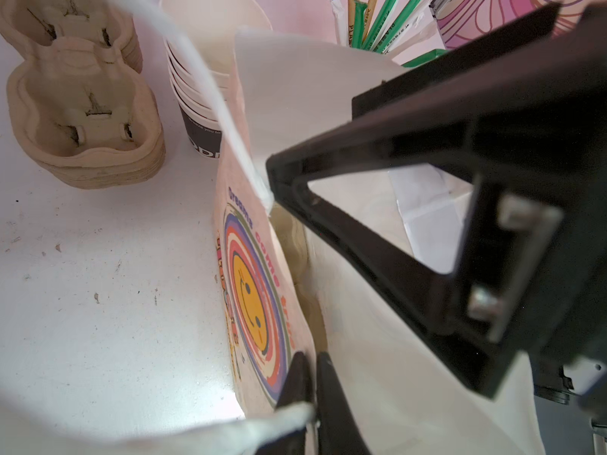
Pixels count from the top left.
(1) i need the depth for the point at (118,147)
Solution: The camera depth at the point at (118,147) is 10.9 inches.
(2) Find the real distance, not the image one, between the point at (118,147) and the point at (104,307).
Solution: The point at (118,147) and the point at (104,307) sit about 6.4 inches from each other.
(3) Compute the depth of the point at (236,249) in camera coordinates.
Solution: The distance from the camera to the point at (236,249) is 6.1 inches.
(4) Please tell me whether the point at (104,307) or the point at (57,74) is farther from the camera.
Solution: In this photo, of the point at (104,307) and the point at (57,74), the more distant one is the point at (104,307).
